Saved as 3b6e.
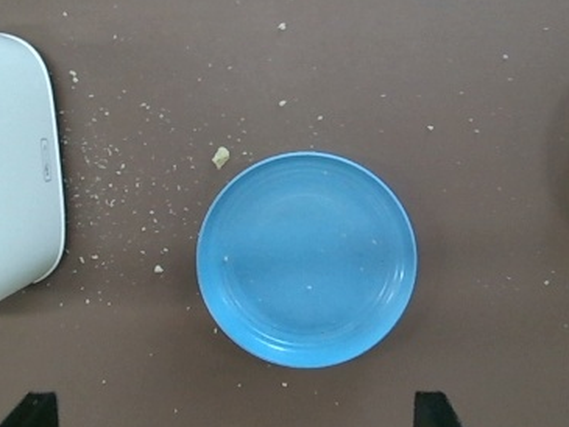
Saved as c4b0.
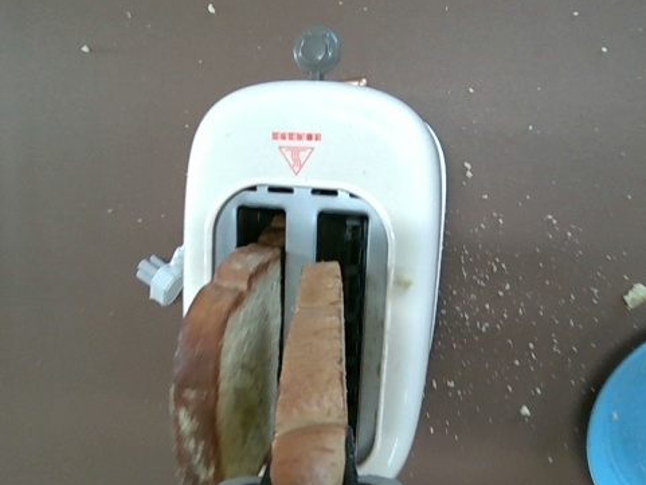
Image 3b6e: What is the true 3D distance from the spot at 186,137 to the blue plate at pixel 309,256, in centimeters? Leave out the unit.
15.8

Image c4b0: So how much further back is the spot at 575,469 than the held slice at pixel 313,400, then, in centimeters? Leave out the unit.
26.1

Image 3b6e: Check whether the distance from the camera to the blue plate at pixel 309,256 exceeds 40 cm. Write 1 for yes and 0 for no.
1

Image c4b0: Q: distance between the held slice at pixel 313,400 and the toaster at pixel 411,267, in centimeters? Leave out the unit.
11.9

